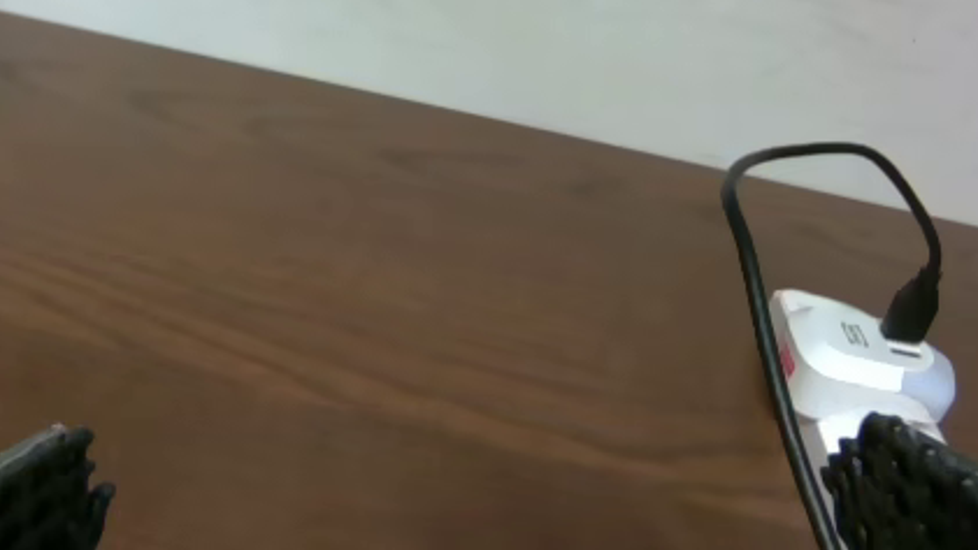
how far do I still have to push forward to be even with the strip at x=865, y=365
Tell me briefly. 19.4 cm ahead.
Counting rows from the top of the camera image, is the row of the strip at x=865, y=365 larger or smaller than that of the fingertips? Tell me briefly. The row number is smaller for the strip at x=865, y=365.
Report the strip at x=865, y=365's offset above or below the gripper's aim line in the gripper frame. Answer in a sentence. Shift 11.7 cm down.
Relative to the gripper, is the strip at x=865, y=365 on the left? no
